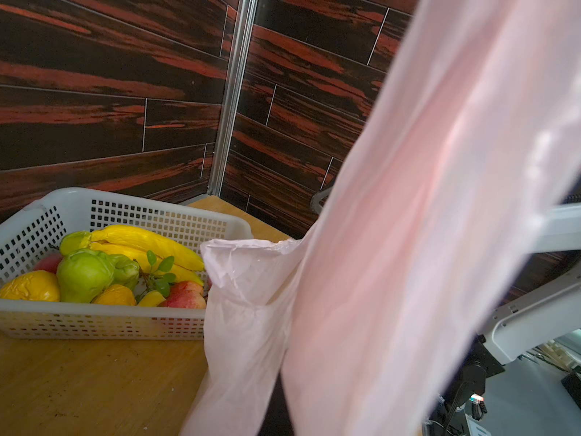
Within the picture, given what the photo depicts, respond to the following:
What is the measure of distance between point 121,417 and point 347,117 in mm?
694

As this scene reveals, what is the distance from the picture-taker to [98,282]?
333mm

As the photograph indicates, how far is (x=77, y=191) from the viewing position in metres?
0.459

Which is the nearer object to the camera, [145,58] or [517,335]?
[517,335]

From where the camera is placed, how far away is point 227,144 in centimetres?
81.1

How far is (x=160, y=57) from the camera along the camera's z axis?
51.3 centimetres

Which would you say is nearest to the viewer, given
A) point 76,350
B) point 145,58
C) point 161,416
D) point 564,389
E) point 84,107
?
point 161,416

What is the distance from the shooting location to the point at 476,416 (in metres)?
0.429

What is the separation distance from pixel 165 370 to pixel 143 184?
41.7 cm

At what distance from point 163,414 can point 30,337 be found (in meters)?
0.201

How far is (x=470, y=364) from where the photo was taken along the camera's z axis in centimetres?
38.6

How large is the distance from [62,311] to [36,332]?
93mm

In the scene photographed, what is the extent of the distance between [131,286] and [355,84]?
63.9 centimetres

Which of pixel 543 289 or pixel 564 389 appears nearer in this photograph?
pixel 543 289

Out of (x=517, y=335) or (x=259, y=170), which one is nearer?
(x=517, y=335)

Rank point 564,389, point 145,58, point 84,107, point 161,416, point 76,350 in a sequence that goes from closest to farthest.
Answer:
1. point 161,416
2. point 76,350
3. point 84,107
4. point 145,58
5. point 564,389

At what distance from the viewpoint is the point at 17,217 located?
0.368 m

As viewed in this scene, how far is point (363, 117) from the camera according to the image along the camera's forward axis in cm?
63.8

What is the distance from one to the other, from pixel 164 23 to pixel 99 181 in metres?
0.316

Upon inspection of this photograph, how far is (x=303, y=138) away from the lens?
0.717 meters

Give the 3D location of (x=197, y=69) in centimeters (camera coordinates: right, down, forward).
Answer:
(-22.5, -33.8, 61.3)

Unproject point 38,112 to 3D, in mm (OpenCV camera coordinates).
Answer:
(-372, -145, 381)

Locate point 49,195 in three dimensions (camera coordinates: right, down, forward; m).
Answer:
(-0.402, -0.035, 0.428)
